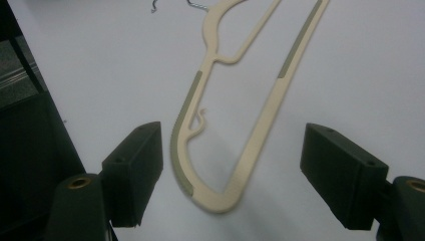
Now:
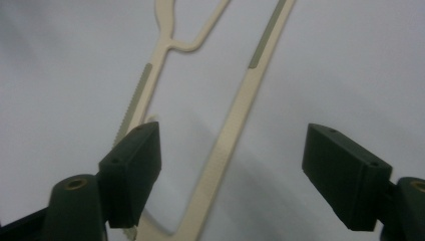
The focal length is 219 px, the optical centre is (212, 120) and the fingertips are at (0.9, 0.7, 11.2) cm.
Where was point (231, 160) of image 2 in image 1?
[264, 145]
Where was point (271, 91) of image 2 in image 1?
[295, 96]
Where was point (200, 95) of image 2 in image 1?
[240, 96]
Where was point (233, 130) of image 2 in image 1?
[266, 122]
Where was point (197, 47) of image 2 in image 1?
[238, 60]
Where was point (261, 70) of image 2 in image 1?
[287, 80]
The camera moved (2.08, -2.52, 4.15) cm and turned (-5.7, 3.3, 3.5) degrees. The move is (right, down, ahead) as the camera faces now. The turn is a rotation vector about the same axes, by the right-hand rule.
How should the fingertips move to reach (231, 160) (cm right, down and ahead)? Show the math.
In image 1: (264, 145)
Lens distortion: small
Corrected for the turn = (264, 145) rotated by (5.7, -3.3, -3.5) degrees = (251, 120)
Shift in y = 120 − 160 = -40 px
Pixels from centre = 120 − 120 = 0 px
Depth = (focal length × move down − pixels from centre × move ahead) / shift = (219 × (-2.52) − 0 × 4.15) / (-40) = (-551.88 − 0) / (-40) = -551.88 / (-40) = 13.8 cm
Right of the camera = (x − centre x) × depth / focal length = (231 − 212) × 13.8 / 219 = 1.2 cm
Down from the camera = (y − centre y) × depth / focal length = (160 − 120) × 13.8 / 219 = 2.5 cm
Offset = (right, down, depth) − fingertips = (1.2, 2.5, 13.8) − (0.9, 0.7, 11.2) = (0.3, 1.8, 2.6) cm
If I closed now, would that point be between the fingertips? no
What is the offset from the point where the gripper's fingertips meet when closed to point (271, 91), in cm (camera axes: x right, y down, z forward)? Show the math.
In image 1: (295, 96)
Lens distortion: small
Corrected for the turn = (295, 96) rotated by (5.7, -3.3, -3.5) degrees = (280, 70)
Shift in y = 70 − 91 = -21 px
Pixels from centre = 70 − 120 = -50 px
Depth = (focal length × move down − pixels from centre × move ahead) / shift = (219 × (-2.52) − (-50) × 4.15) / (-21) = (-551.88 − (-207.5)) / (-21) = -344.38 / (-21) = 16.4 cm
Right of the camera = (x − centre x) × depth / focal length = (271 − 212) × 16.4 / 219 = 4.4 cm
Down from the camera = (y − centre y) × depth / focal length = (91 − 120) × 16.4 / 219 = -2.2 cm
Offset = (right, down, depth) − fingertips = (4.4, -2.2, 16.4) − (0.9, 0.7, 11.2) = (3.5, -2.9, 5.2) cm
If I closed now, would that point be between the fingertips? no
